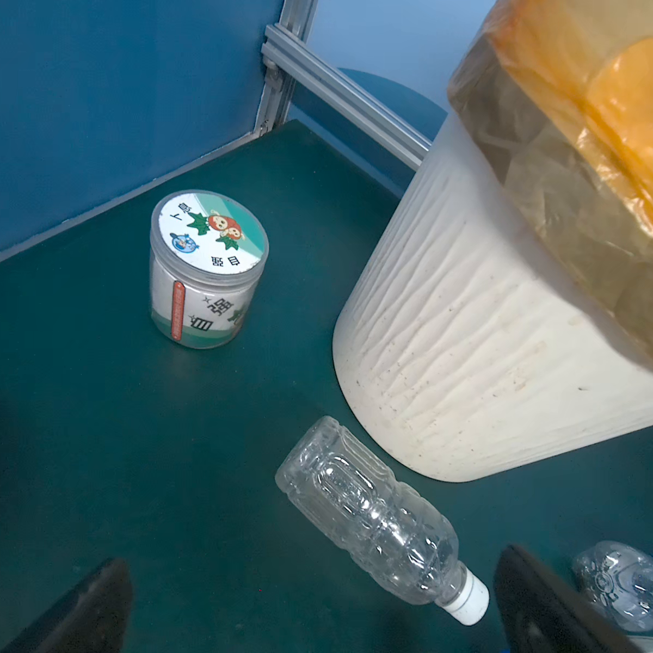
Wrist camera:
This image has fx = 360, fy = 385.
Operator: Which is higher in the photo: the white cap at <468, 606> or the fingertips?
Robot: The fingertips
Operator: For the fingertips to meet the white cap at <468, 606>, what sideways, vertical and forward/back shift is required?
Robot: Right by 0.105 m, down by 0.158 m, forward by 0.080 m
